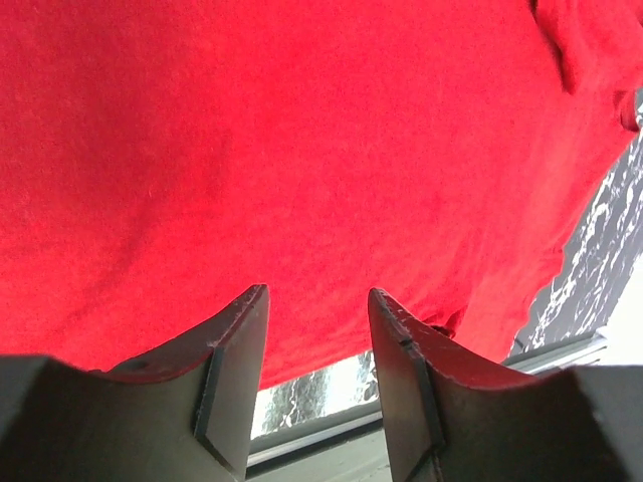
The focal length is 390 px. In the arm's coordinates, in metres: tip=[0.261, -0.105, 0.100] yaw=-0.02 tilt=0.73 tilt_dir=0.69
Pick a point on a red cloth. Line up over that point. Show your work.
Red cloth: pixel (325, 151)
Going straight down, the gripper lands at: (229, 224)
Error right in the picture ≈ 0.061 m
Error up in the picture ≈ 0.035 m
Picture right, in the arm's axes = (cos(yaw), sin(yaw)) = (cos(-0.02), sin(-0.02)) = (1.000, -0.020)
Picture up, in the arm's axes = (-sin(yaw), cos(yaw)) = (0.020, 1.000)
Move = error right · picture right + error up · picture up = 0.061 · (1.000, -0.020) + 0.035 · (0.020, 1.000) = (0.062, 0.034) m
Target = tip + move = (0.261, -0.105) + (0.062, 0.034) = (0.323, -0.071) m
Distance to move = √(0.062² + 0.034²) = 0.071 m
Already lined up (within 0.02 m)? 0.071 ≥ 0.02, so no
